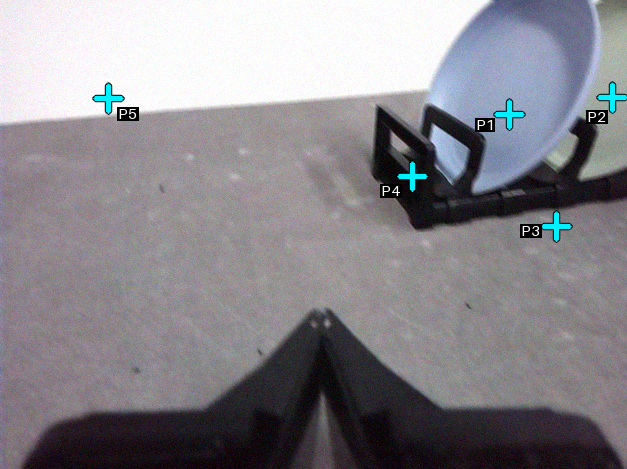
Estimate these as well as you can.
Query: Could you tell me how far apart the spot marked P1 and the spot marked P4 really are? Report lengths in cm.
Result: 10.8
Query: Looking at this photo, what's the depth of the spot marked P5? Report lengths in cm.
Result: 66.6
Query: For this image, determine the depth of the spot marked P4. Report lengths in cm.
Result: 40.0
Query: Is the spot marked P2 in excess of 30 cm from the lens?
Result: yep
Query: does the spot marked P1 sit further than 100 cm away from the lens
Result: nope
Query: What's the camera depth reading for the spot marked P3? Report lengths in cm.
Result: 39.5
